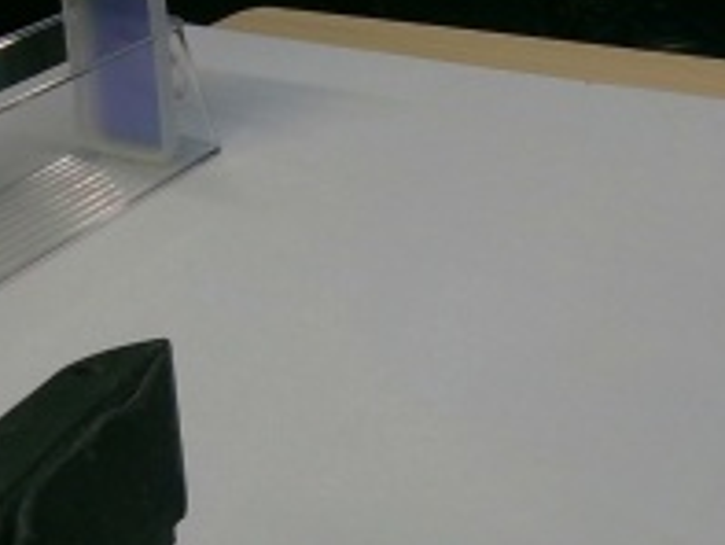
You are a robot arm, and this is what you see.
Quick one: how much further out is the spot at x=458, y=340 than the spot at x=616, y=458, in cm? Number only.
5.9
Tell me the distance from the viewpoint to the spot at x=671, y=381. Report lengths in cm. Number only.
24.9
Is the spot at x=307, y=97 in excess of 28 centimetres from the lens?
Yes
